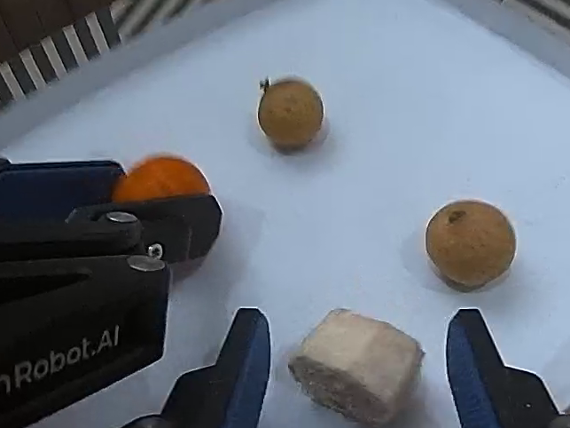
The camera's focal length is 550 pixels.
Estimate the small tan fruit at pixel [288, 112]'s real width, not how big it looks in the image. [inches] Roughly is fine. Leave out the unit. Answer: 1
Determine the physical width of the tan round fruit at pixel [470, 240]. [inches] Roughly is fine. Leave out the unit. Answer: 1
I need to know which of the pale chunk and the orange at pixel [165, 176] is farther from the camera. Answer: orange
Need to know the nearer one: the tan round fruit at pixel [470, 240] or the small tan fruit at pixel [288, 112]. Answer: tan round fruit
